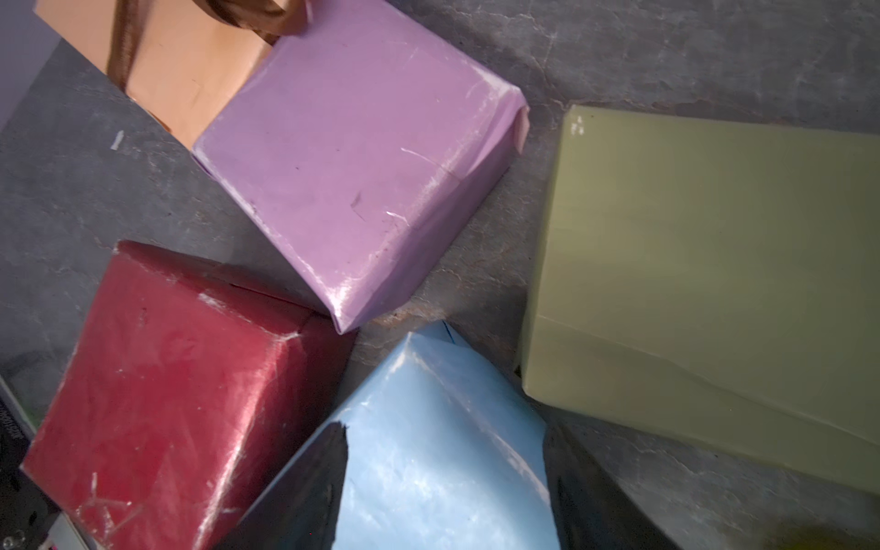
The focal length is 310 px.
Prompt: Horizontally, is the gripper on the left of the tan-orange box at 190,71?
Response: no

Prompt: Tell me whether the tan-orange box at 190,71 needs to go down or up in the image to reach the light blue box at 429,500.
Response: down

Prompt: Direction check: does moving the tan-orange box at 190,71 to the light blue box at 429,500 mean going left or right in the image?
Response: right

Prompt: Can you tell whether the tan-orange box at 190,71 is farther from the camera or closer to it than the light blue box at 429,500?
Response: farther

